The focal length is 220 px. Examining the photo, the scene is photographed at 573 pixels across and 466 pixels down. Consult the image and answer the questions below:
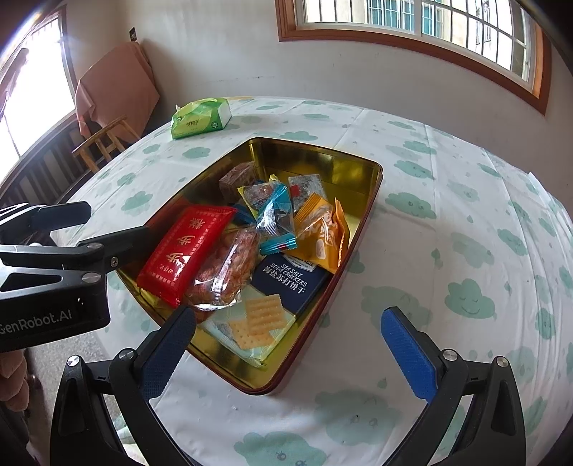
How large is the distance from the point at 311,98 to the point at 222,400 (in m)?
1.387

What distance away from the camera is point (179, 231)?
0.631 feet

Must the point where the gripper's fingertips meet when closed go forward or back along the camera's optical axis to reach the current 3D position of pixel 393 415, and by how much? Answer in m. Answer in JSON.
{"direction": "back", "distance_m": 0.019}

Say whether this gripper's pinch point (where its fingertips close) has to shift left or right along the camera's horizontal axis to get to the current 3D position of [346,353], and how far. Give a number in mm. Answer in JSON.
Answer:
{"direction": "right", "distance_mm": 43}

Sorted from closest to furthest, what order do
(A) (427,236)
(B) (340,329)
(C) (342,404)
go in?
(C) (342,404), (B) (340,329), (A) (427,236)

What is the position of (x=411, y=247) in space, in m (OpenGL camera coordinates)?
(0.128, -0.005, -0.201)

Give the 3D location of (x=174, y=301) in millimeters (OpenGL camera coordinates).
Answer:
(-88, -46, -153)

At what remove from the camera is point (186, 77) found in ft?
4.467

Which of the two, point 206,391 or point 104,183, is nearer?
point 206,391

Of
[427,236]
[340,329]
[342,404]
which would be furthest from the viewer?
[427,236]

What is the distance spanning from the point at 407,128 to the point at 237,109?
17.75 inches

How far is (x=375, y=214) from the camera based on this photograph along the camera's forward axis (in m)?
0.233

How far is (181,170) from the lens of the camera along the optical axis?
1.098ft

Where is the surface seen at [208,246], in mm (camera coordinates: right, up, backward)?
(-68, -3, -183)

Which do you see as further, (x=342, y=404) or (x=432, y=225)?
(x=432, y=225)

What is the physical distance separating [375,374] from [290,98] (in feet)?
2.259

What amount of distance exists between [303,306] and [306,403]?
0.074 metres

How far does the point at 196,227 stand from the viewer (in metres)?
0.193

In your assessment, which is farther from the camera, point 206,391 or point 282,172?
point 282,172

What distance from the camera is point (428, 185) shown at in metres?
0.263

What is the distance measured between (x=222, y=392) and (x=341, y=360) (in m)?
0.093

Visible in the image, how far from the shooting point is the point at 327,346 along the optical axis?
0.152 meters

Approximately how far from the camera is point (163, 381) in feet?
0.217

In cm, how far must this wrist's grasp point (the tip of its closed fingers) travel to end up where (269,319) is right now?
3.2

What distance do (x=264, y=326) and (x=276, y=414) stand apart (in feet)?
0.224

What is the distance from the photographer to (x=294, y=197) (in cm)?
21.7

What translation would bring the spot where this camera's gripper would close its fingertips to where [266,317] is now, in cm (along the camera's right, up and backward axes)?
(-1.6, -1.7, -2.4)
